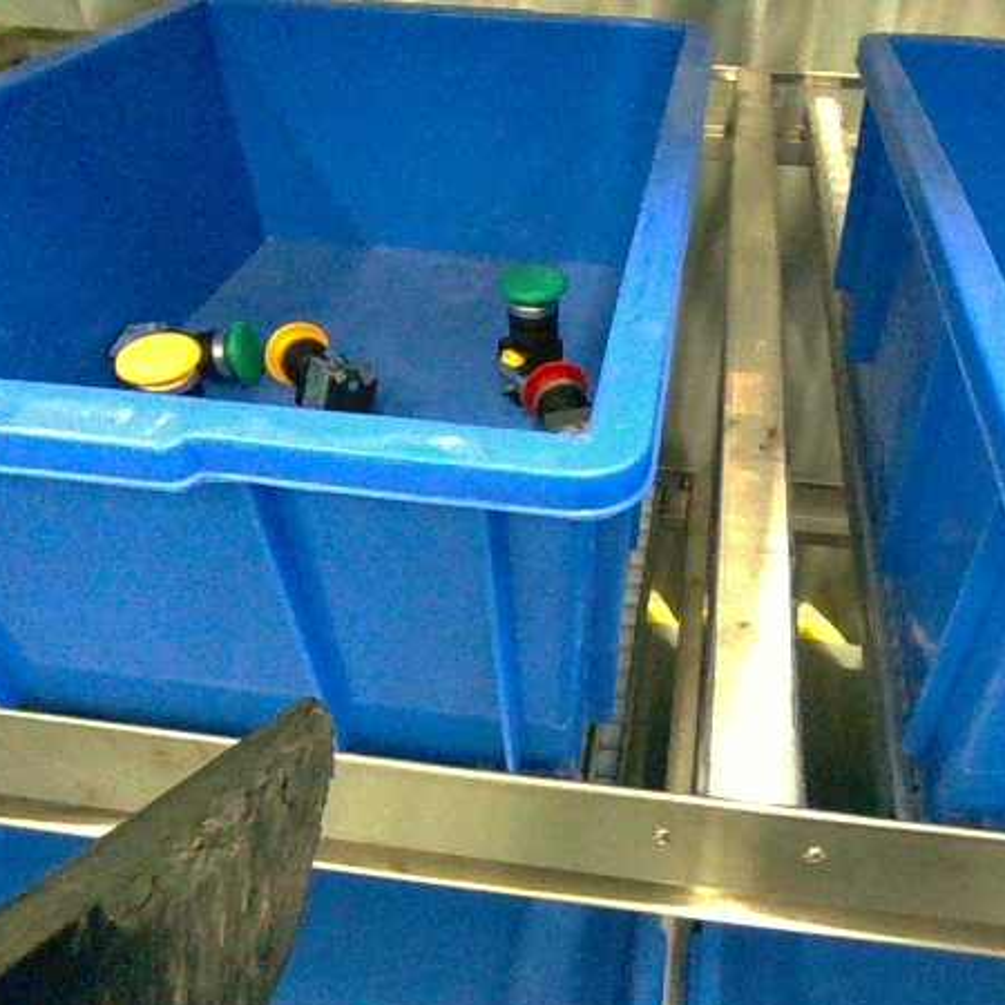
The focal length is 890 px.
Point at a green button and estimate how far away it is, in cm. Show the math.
Position in the image: (537, 286)
Edges: (501, 286), (568, 286)
Apparent span = 568 - 501 = 67 px
True span ≈ 4.0 cm
Distance = focal length · true span / apparent span = 890 · 4.0 / 67 = 53.1 cm
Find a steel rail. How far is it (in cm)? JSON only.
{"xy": [751, 447], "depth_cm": 45.7}
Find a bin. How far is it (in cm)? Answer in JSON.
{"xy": [347, 456], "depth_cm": 22.5}
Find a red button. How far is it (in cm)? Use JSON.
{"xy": [559, 394], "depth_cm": 50.5}
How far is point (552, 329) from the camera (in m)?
0.54
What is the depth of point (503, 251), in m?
0.68
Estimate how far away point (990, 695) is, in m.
0.28
